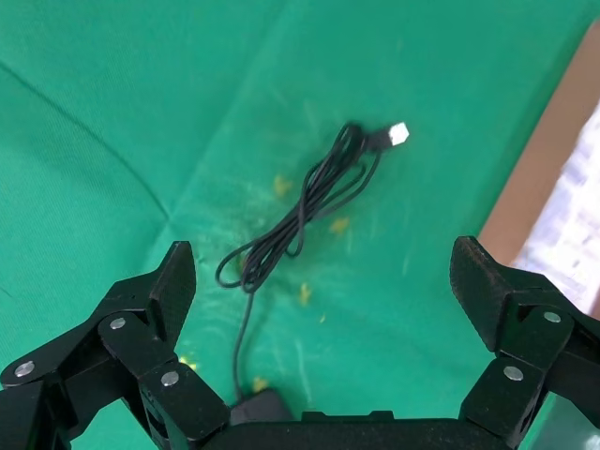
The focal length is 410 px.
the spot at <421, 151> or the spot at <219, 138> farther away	the spot at <421, 151>
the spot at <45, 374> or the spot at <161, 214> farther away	the spot at <161, 214>
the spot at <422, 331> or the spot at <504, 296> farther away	the spot at <422, 331>
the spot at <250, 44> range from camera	26 centimetres
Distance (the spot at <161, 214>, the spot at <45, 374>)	19 centimetres
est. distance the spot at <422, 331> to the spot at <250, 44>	27 centimetres
